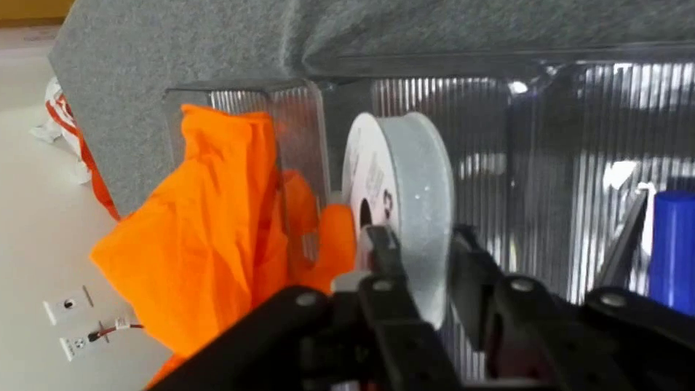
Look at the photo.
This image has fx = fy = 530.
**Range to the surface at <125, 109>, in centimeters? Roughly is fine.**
~47 cm

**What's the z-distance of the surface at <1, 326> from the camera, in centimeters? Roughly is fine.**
~133 cm

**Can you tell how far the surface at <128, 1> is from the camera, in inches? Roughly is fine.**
~17 in

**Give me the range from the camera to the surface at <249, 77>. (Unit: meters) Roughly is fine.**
~0.37 m

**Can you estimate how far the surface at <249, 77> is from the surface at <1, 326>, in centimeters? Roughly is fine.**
~133 cm

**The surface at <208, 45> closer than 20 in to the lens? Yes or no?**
Yes

